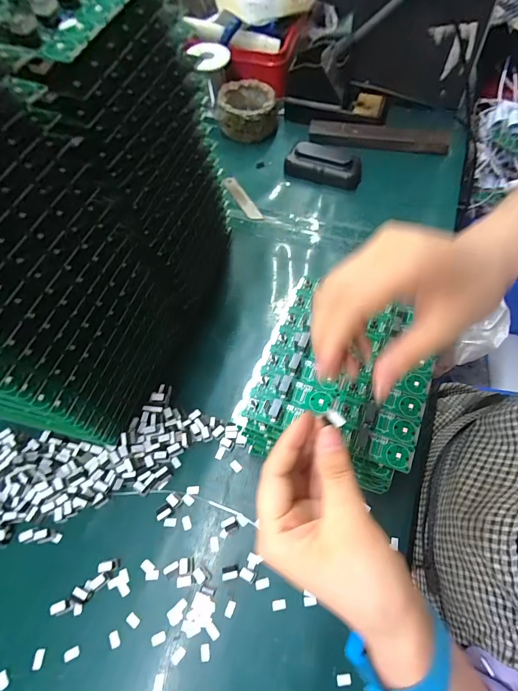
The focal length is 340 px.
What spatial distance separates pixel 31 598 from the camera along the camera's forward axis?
0.282m

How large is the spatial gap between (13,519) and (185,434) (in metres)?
0.165

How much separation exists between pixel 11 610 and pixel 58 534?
0.065 metres

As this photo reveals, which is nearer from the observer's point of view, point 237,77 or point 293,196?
point 293,196

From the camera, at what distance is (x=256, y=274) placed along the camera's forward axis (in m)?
0.457

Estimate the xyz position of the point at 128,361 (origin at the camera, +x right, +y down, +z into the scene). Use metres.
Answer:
(-0.118, 0.023, 0.342)

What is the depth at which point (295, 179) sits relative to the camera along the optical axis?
54.1 centimetres

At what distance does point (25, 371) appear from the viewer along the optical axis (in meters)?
0.245

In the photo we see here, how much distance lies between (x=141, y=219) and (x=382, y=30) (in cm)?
44.5

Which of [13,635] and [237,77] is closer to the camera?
[13,635]

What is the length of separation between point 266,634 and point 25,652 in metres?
0.198

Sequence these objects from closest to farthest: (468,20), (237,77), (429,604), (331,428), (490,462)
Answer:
(331,428), (490,462), (429,604), (468,20), (237,77)

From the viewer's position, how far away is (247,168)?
22.12 inches

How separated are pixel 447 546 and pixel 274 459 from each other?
17.0 centimetres

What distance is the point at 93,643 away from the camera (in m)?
0.256

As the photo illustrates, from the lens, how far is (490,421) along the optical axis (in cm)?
24.8

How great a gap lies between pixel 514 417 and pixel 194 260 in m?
0.348

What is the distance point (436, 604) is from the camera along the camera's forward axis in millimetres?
258

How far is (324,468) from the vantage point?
0.167 m

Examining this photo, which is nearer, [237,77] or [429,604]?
[429,604]

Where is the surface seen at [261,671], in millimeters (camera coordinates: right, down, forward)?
(2, 263, 226)

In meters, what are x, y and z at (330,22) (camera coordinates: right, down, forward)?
(0.136, -0.530, 0.691)

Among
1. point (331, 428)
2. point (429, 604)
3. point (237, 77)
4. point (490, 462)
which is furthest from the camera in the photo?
point (237, 77)
